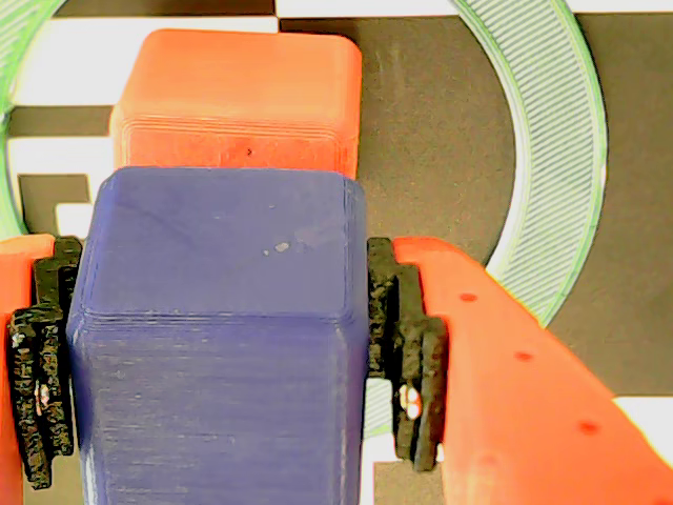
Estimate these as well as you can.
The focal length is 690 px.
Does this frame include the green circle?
Yes
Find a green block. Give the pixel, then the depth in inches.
I don't see a green block.
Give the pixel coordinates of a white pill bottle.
I don't see the white pill bottle anywhere in the frame.
